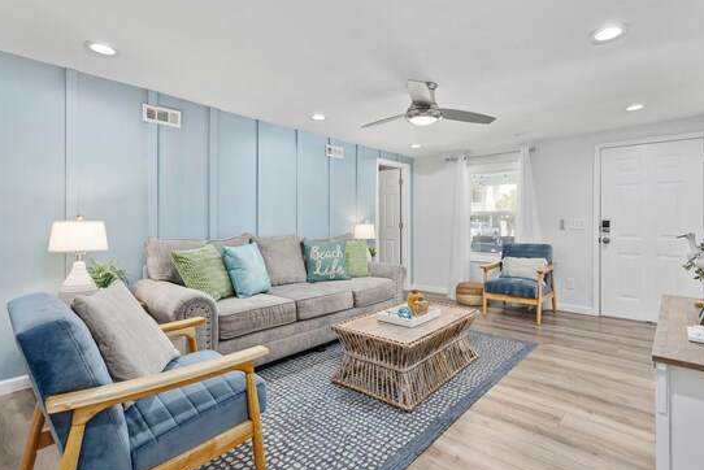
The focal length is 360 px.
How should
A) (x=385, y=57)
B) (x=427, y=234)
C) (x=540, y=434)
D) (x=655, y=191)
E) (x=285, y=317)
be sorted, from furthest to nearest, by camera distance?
(x=427, y=234) > (x=655, y=191) > (x=285, y=317) > (x=385, y=57) > (x=540, y=434)

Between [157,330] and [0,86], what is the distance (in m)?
2.12

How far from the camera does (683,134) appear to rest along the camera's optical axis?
12.5ft

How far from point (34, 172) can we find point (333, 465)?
2.78m

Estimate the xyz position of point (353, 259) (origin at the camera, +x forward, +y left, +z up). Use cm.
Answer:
(420, -3, -27)

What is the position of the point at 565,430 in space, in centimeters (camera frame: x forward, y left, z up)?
(202, -120, -109)

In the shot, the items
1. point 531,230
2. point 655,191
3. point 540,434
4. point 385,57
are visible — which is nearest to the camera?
point 540,434

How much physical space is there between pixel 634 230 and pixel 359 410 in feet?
13.1

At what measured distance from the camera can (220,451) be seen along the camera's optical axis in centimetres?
152

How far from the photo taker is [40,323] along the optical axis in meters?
1.16

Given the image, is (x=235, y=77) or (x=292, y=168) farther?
(x=292, y=168)

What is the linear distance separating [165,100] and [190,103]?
221 mm

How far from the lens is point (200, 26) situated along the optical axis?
2082 mm

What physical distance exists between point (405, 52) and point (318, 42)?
566 millimetres

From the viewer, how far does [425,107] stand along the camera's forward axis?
2799 mm

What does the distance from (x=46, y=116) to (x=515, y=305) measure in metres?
5.29

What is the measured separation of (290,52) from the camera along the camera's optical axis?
7.79 ft

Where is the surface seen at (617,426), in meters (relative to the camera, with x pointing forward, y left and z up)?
(2.05, -1.52, -1.09)

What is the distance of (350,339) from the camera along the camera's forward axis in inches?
99.5

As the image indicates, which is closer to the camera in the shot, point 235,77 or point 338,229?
point 235,77

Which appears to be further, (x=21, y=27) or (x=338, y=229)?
(x=338, y=229)

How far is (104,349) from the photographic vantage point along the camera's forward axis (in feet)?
4.72

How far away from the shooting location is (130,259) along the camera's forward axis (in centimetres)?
312
